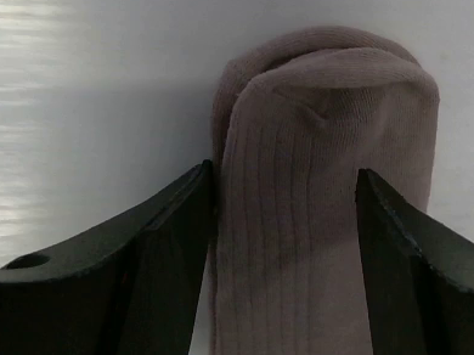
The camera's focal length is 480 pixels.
1. In this wrist-cam shot, is the sock at (322,105) on the left or the right side of the fingers?
Right
2. Compute the distance along the gripper's forward axis from the finger tips to the sock at (322,105).
22 millimeters
